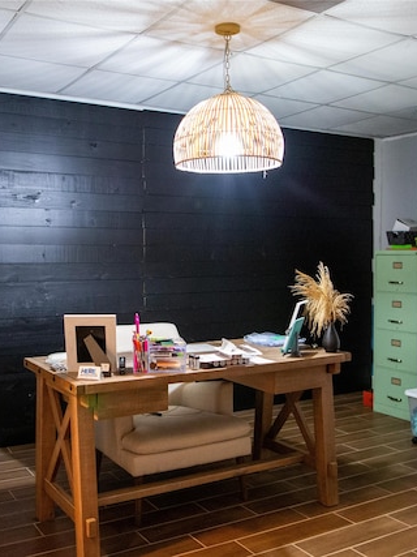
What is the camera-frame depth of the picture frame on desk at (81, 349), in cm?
278.3
